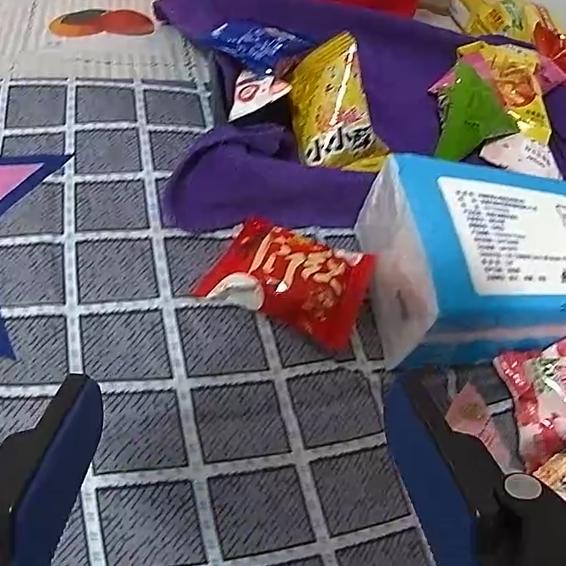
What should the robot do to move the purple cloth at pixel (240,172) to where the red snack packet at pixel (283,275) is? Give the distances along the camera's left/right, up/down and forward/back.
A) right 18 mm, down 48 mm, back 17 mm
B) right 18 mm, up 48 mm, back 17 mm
A
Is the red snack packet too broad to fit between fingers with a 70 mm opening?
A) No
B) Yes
A
